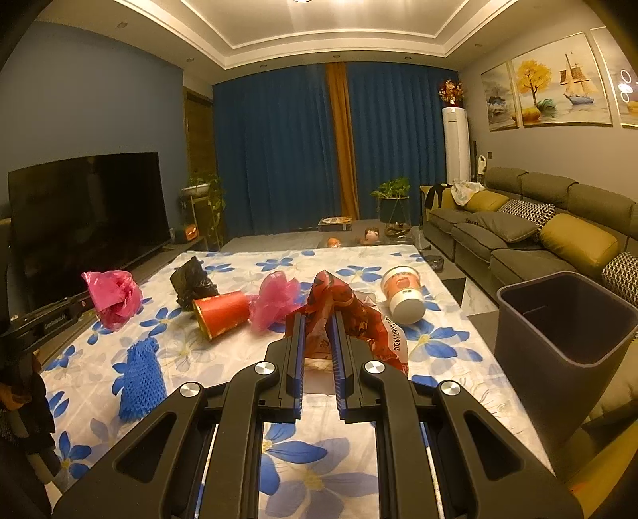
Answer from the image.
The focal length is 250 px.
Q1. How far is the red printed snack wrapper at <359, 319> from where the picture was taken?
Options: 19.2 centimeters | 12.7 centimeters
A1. 12.7 centimeters

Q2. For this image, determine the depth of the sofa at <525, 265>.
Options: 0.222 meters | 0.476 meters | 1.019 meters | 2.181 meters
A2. 1.019 meters

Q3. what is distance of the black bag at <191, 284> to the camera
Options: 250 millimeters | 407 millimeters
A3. 407 millimeters

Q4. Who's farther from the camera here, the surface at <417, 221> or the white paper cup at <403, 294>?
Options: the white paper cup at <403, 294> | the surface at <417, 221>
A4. the surface at <417, 221>

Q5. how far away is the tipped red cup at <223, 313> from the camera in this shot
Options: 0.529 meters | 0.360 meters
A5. 0.360 meters

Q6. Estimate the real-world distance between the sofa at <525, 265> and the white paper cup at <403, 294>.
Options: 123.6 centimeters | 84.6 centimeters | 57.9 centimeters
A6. 123.6 centimeters

